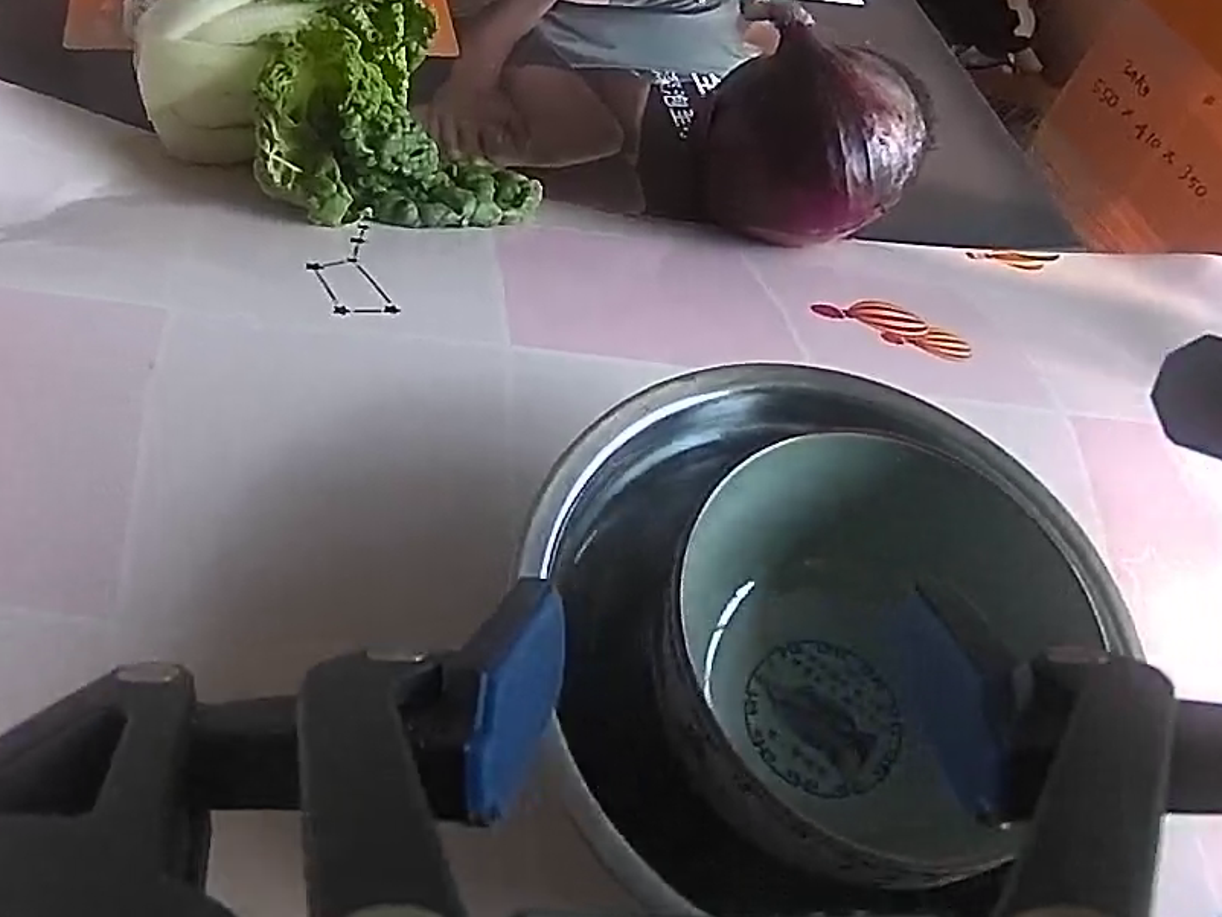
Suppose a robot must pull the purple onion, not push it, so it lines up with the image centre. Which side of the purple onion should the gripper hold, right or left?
Left
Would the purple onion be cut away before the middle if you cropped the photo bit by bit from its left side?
No
